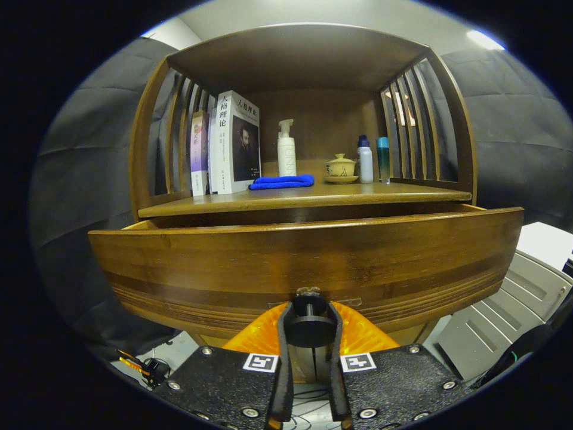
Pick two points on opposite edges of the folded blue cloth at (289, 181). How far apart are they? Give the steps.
Actual span ≈ 14.0 cm
Edge pixels: (251, 184), (314, 180)
Span in pixels = √((314 - 251)² + (184 - 180)²) = 63 px
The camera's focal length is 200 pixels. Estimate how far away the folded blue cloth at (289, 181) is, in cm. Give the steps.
Depth = focal length · actual span / span in pixels = 200 · 14.0 / 63 = 44.4 cm
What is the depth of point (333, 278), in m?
0.143
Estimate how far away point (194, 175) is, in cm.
37.7
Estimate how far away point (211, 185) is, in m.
0.394
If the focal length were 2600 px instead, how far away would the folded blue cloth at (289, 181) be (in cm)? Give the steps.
Depth = focal length · actual span / span in pixels = 2600 · 14.0 / 63 = 577.8 cm
